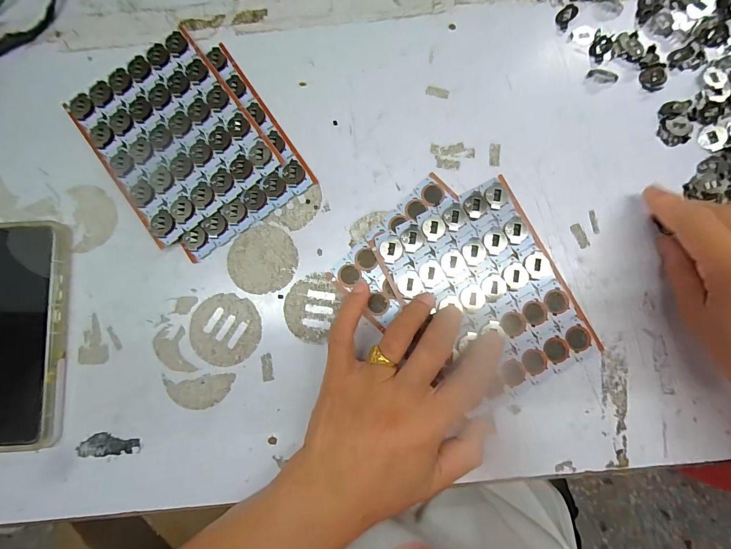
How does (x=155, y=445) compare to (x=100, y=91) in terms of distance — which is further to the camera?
(x=100, y=91)

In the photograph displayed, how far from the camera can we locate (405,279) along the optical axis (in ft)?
0.852

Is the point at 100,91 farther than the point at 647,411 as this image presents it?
Yes

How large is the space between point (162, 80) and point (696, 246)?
0.403 metres

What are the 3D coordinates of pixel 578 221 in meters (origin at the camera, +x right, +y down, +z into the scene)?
(0.167, -0.041, 0.272)

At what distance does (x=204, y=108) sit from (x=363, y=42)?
0.144 m

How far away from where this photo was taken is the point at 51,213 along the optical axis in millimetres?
281

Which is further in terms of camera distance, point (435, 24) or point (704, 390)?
point (435, 24)

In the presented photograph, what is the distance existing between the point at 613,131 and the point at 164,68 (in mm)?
373

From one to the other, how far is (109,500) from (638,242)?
0.439 meters

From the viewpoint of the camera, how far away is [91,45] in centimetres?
30.5

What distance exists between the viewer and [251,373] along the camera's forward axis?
26.2cm

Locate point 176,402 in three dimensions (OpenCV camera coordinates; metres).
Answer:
(-0.141, 0.096, 0.260)

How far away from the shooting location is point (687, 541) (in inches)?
37.66

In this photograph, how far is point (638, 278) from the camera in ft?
0.869

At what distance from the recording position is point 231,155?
0.905ft

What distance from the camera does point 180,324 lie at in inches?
10.58

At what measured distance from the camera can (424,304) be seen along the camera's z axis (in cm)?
24.9

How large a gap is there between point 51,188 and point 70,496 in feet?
0.778

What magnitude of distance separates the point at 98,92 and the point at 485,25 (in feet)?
1.070

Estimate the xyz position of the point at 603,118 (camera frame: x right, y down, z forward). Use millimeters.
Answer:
(194, -127, 285)
